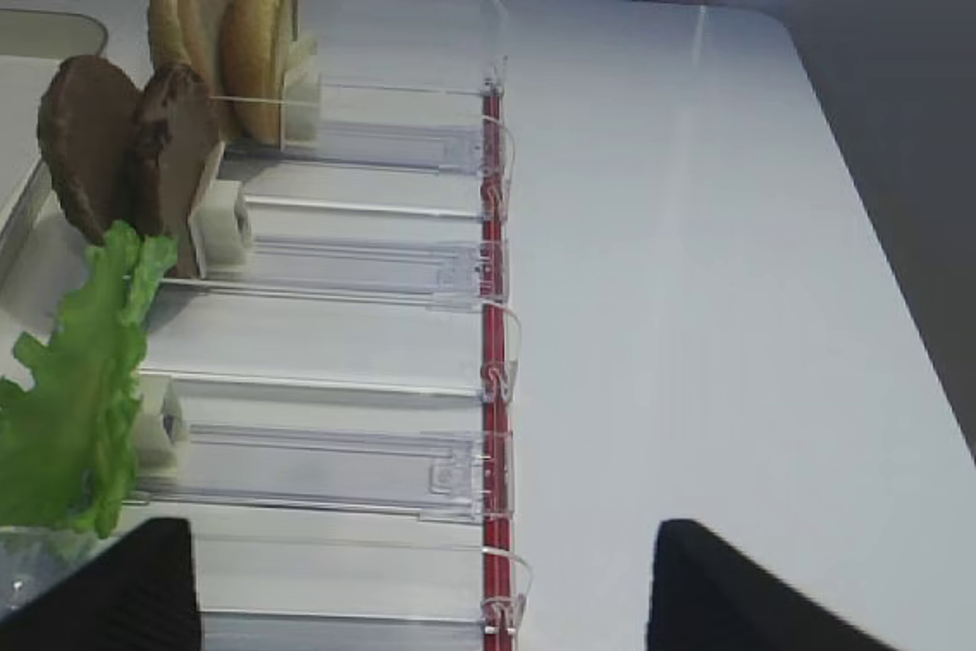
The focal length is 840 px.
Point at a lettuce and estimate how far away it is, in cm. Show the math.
Location: (55, 465)
Edge pixels: (32, 525), (123, 222)
Span in the image = sqrt((123 - 32)**2 + (525 - 222)**2) = 316 px
True span ~ 9.4 cm
Depth = focal length * true span / span in the image = 840 * 9.4 / 316 = 25.0 cm
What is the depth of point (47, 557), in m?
0.307
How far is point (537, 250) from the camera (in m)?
0.425
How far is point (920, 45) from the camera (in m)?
0.557
